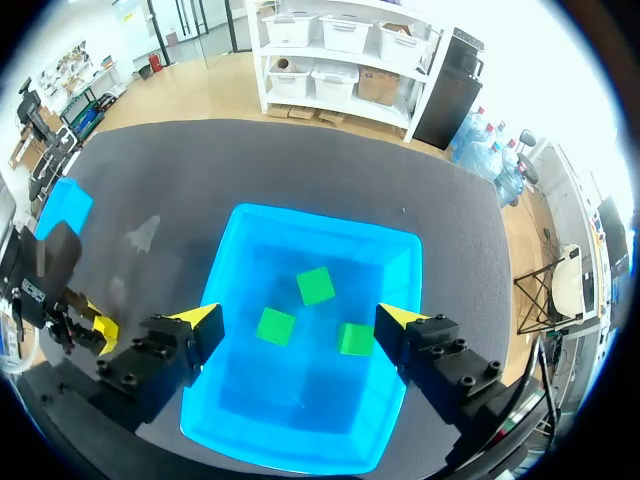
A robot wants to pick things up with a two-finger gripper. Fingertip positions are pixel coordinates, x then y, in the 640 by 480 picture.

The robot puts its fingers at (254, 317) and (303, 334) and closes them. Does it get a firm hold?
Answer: Yes

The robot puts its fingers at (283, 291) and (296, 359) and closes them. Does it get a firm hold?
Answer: Yes

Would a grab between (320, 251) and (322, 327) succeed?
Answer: No

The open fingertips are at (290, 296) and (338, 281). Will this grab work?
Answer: Yes

